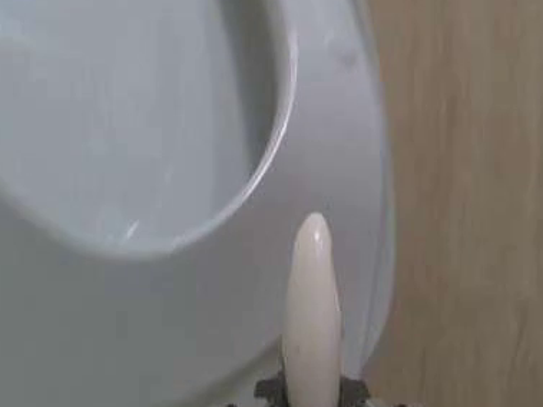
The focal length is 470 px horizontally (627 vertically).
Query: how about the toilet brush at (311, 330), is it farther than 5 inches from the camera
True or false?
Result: true
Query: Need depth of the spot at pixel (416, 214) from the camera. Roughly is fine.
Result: approximately 68 centimetres
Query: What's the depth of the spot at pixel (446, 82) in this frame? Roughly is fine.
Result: approximately 67 centimetres
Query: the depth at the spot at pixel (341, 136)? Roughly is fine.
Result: approximately 31 centimetres
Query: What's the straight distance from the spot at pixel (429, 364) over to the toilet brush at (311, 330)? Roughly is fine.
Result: approximately 52 centimetres
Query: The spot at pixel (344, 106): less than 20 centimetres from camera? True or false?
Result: false
